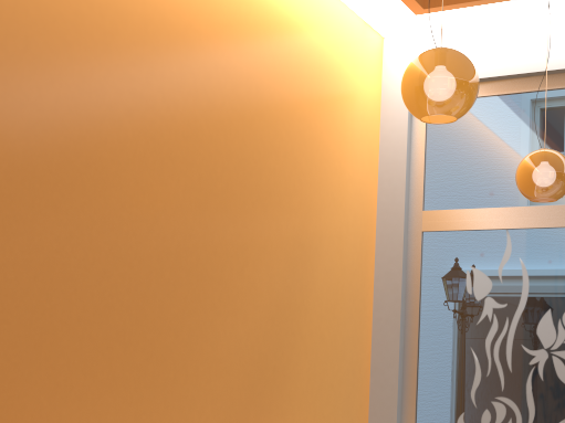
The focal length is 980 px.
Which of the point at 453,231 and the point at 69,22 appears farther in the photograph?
the point at 453,231

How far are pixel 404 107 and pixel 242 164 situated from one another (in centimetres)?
206

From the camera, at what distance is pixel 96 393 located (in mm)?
4023

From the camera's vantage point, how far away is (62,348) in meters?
3.84

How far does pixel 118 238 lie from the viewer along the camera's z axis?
421 centimetres

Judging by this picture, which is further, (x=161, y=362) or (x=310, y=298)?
(x=310, y=298)

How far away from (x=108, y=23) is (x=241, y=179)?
1.29 m

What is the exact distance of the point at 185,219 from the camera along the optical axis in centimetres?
470

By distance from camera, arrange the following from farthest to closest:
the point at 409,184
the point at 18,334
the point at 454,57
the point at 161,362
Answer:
the point at 409,184, the point at 161,362, the point at 454,57, the point at 18,334

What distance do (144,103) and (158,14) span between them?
0.44 meters

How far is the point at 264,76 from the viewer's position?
5485 mm

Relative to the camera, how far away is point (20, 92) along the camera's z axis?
370 centimetres

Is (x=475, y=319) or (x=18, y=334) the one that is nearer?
(x=18, y=334)

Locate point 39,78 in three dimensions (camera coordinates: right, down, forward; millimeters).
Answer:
(-946, -518, 3795)

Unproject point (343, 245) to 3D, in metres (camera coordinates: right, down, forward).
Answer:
(0.39, 0.22, 6.38)

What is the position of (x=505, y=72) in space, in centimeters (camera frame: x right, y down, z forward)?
(144, -90, 667)

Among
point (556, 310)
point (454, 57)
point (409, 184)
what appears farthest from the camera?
point (409, 184)

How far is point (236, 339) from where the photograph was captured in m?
5.10

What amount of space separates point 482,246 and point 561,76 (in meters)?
1.19

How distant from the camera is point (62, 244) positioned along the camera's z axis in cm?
387

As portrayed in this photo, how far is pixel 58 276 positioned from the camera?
12.6 ft

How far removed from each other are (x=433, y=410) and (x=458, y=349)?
1.43 ft

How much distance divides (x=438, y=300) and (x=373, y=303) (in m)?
0.44
